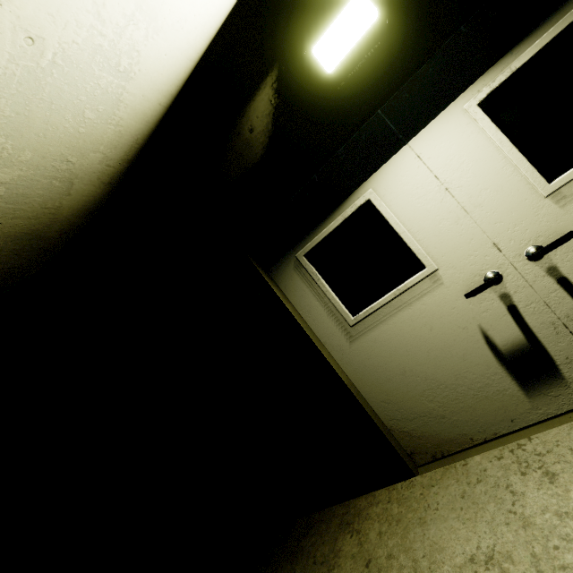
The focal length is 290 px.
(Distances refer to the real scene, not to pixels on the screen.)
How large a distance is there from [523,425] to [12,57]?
3806 mm

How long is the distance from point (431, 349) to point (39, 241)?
11.0 feet

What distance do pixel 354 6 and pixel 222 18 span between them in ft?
2.76

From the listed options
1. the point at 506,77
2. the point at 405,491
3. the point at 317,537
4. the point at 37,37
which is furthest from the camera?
the point at 317,537

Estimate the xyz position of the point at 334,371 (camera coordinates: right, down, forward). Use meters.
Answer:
(0.41, 0.73, 2.48)

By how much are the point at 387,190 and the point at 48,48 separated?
2133mm

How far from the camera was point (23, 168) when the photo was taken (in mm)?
1852

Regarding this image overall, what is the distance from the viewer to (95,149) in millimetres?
2059

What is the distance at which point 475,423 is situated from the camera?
223cm

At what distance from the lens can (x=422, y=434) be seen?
241 centimetres

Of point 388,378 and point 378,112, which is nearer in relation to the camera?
point 378,112

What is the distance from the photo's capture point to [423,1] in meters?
1.77

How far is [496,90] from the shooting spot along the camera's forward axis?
1.83m

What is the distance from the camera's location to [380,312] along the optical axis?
2348 mm

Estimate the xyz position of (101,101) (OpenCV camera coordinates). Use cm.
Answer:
(-117, -117, 182)

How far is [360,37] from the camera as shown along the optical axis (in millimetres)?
1824

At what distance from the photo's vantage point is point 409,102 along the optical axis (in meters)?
2.00

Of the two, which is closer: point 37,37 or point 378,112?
point 37,37

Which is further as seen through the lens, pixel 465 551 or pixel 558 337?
pixel 558 337

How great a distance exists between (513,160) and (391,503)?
2666mm

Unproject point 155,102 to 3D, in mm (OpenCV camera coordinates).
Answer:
(-942, -1321, 2057)

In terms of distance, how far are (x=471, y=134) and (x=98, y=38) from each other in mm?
2290

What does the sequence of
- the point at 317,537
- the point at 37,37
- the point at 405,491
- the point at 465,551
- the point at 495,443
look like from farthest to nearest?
1. the point at 317,537
2. the point at 405,491
3. the point at 495,443
4. the point at 465,551
5. the point at 37,37
